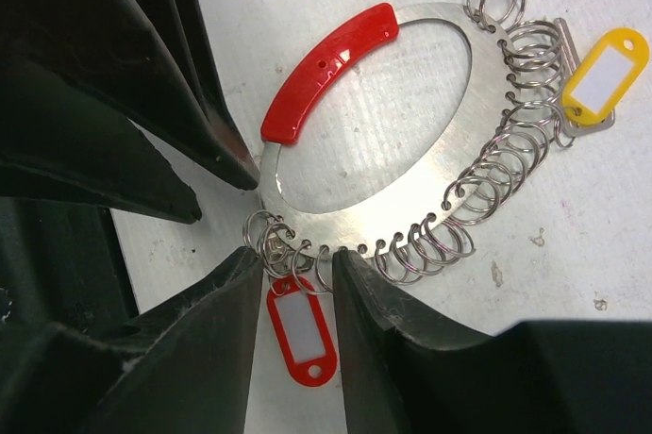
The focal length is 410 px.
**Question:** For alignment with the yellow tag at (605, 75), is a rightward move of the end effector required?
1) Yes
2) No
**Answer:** 1

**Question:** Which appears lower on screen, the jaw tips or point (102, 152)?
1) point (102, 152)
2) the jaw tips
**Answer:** 2

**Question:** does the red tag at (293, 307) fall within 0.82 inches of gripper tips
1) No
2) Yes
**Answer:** 1

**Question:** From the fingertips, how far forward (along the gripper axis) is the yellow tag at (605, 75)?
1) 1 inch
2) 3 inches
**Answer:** 2

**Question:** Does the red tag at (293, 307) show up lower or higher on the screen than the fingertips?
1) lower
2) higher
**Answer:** 1

